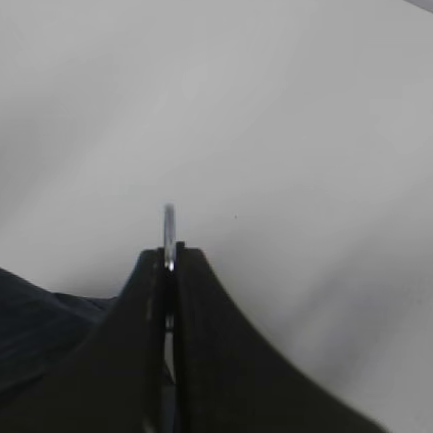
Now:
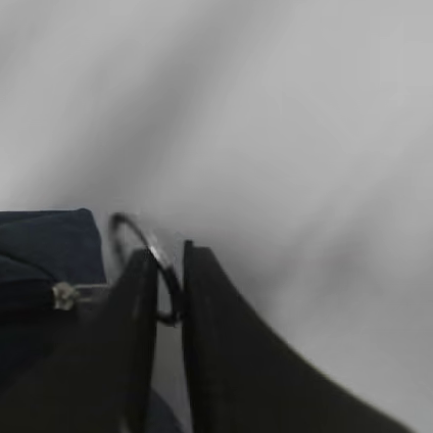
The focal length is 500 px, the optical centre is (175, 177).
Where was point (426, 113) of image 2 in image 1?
[423, 207]
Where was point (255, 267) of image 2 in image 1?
[272, 314]
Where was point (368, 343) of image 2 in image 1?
[362, 390]
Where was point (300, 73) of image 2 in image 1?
[321, 153]
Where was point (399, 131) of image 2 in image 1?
[400, 217]
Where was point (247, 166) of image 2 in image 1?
[270, 226]
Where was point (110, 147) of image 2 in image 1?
[146, 188]
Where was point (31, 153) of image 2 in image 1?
[69, 181]
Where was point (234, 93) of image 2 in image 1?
[263, 159]
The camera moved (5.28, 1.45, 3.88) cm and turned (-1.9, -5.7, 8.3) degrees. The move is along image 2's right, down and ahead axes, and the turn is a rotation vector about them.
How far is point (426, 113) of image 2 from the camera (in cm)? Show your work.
Match in image 1: (423, 207)
Lens distortion: small
Without the rotation = (423, 207) rotated by (1.9, 5.7, -8.3) degrees = (489, 150)
Disparity in x = 489 - 426 = 63 px
Pixels from centre = 489 - 175 = 314 px
Depth = (focal length * move right - pixels from centre * move ahead) / disparity = (500 * 5.28 - 314 * 3.88) / 63 = (2640 - 1218.32) / 63 = 1421.68 / 63 = 22.6 cm
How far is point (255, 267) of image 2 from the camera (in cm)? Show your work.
Match in image 1: (272, 314)
Lens distortion: small
Without the rotation = (272, 314) rotated by (1.9, 5.7, -8.3) degrees = (342, 280)
Disparity in x = 342 - 255 = 87 px
Pixels from centre = 342 - 175 = 167 px
Depth = (focal length * move right - pixels from centre * move ahead) / disparity = (500 * 5.28 - 167 * 3.88) / 87 = (2640 - 647.96) / 87 = 1992.04 / 87 = 22.9 cm
